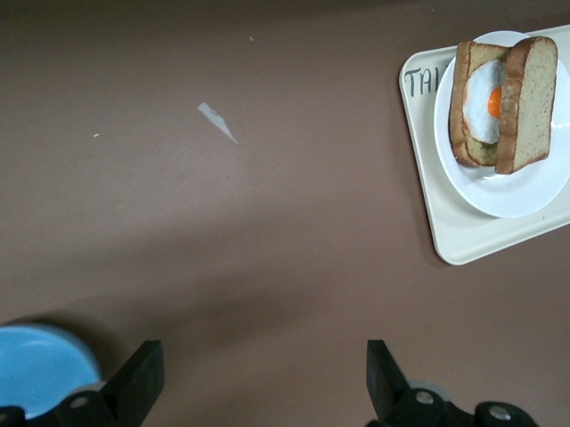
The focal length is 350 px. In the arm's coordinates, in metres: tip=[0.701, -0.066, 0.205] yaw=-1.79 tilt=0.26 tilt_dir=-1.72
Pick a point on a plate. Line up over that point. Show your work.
Plate: pixel (517, 195)
Where the gripper would land: (228, 264)
Error right in the image ≈ 0.370 m
Error up in the image ≈ 0.065 m
Image right, in the arm's axes = (cos(yaw), sin(yaw)) = (cos(-1.79), sin(-1.79)) = (-0.217, -0.976)
Image up, in the arm's axes = (-sin(yaw), cos(yaw)) = (0.976, -0.217)
Move = error right × image right + error up × image up = 0.370 × (-0.217, -0.976) + 0.065 × (0.976, -0.217) = (-0.017, -0.375) m
New position = tip + move = (0.701, -0.066) + (-0.017, -0.375) = (0.684, -0.441) m
Length of the move = √((-0.017)² + (-0.375)²) = 0.375 m
Lined up already (within 0.02 m)? 0.375 ≥ 0.02, so no
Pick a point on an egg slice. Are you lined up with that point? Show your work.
Egg slice: pixel (482, 101)
Where the gripper would land: (228, 264)
Error right in the image ≈ 0.284 m
Error up in the image ≈ 0.172 m
Image right, in the arm's axes = (cos(yaw), sin(yaw)) = (cos(-1.79), sin(-1.79)) = (-0.217, -0.976)
Image up, in the arm's axes = (-sin(yaw), cos(yaw)) = (0.976, -0.217)
Move = error right × image right + error up × image up = 0.284 × (-0.217, -0.976) + 0.172 × (0.976, -0.217) = (0.106, -0.315) m
New position = tip + move = (0.701, -0.066) + (0.106, -0.315) = (0.807, -0.381) m
Length of the move = √(0.106² + (-0.315)²) = 0.332 m
Lined up (within 0.02 m)? 0.332 ≥ 0.02, so no
